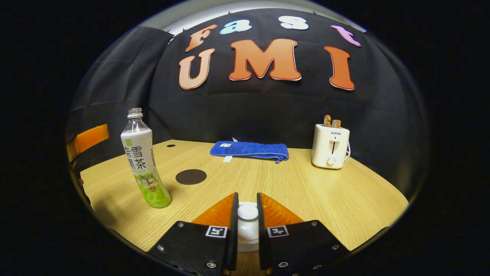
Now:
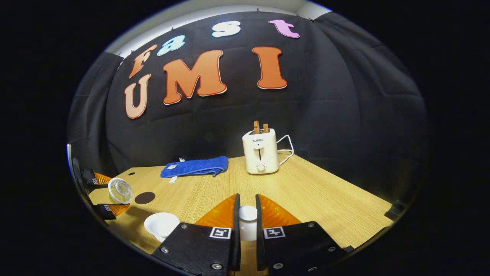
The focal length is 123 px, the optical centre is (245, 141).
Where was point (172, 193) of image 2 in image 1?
[231, 175]
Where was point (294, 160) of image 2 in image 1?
[351, 162]
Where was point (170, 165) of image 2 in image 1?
[223, 143]
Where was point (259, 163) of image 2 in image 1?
[330, 156]
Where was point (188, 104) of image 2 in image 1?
[257, 84]
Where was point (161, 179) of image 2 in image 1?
[211, 156]
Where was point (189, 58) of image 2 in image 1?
[260, 40]
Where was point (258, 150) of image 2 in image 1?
[333, 143]
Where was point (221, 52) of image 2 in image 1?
[295, 42]
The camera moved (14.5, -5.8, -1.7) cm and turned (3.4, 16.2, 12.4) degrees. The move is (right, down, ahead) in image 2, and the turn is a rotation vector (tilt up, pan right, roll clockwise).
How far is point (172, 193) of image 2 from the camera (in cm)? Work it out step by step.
In image 1: (231, 175)
Lens distortion: too large to triangulate
Depth ~ 34.5 cm
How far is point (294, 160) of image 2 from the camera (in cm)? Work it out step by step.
In image 1: (351, 162)
Lens distortion: too large to triangulate
Depth ~ 53.0 cm
